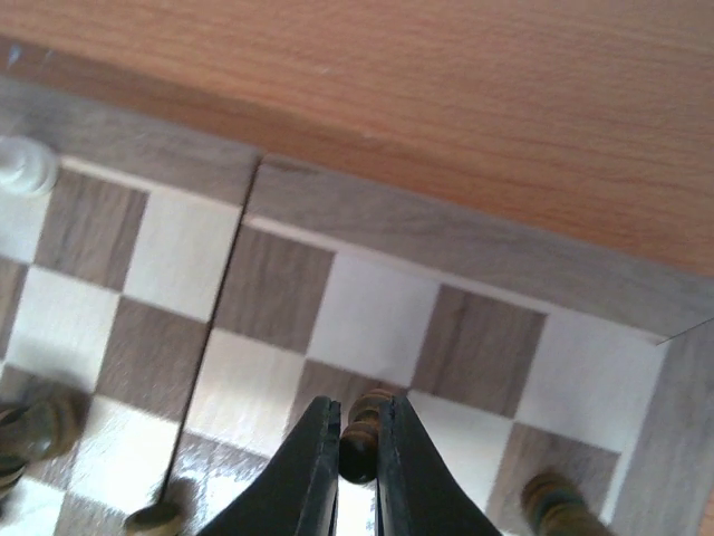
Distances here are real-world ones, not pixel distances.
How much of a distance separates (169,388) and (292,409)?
37mm

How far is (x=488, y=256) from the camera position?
11.9 cm

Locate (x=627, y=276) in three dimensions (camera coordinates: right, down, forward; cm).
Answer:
(7.3, 0.3, 11.6)

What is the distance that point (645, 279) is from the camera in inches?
4.57

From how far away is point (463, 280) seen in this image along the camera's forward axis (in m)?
0.119

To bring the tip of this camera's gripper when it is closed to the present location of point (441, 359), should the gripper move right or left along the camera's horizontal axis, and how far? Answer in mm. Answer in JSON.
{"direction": "right", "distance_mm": 22}

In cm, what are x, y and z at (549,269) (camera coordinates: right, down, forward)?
(5.2, 0.1, 11.8)

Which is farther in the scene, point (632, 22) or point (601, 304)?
point (632, 22)

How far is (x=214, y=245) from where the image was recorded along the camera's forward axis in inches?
4.87

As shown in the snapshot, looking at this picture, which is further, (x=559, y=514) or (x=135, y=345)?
(x=135, y=345)

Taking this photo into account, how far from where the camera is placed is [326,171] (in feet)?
0.399

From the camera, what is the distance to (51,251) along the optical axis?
0.128 meters

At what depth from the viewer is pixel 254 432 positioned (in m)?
0.124

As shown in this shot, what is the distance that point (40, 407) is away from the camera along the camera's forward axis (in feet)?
0.387

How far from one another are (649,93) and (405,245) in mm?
96

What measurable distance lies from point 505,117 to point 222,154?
0.090 meters

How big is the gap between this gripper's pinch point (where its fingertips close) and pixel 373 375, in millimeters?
26

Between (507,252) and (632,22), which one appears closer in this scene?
(507,252)

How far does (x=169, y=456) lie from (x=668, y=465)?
0.139 meters

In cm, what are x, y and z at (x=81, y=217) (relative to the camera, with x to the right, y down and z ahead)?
(-8.1, -1.4, 12.7)

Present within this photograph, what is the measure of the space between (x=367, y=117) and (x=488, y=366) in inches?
3.44

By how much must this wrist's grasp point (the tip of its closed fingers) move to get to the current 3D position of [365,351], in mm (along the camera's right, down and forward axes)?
(1, -9, 26)

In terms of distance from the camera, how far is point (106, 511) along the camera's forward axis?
127 mm

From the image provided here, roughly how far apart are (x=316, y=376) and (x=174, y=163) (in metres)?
0.073

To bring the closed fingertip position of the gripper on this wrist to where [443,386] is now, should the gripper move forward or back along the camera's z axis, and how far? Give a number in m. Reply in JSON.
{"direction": "forward", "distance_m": 0.024}
